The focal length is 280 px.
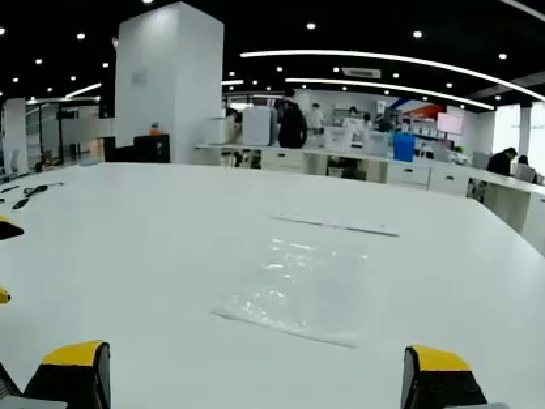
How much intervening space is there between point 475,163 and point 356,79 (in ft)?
11.550

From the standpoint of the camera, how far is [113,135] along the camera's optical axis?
3.327 metres

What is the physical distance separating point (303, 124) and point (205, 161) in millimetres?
1393

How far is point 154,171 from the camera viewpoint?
1.217m

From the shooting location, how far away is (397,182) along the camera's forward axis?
236.6 centimetres

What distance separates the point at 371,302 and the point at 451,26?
4.735 metres

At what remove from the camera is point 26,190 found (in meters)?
0.844

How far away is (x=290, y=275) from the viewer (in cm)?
39.9

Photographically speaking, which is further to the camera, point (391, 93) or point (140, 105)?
point (391, 93)

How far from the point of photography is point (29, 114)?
413.4 centimetres

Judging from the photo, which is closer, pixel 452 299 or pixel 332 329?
pixel 332 329

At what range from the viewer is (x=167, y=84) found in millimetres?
2815

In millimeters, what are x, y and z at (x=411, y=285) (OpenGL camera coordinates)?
(213, -120, -370)

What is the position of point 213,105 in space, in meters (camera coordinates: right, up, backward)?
(-0.793, 1.378, -3.573)

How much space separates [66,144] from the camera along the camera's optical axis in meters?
5.113

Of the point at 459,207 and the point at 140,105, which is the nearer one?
the point at 459,207

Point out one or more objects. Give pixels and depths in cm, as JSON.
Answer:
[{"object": "zip bag", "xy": [296, 285], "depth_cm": 37.3}, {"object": "strip", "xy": [336, 226], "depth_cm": 60.6}, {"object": "table", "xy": [149, 272], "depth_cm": 37.6}]

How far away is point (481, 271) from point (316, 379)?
1.333 feet
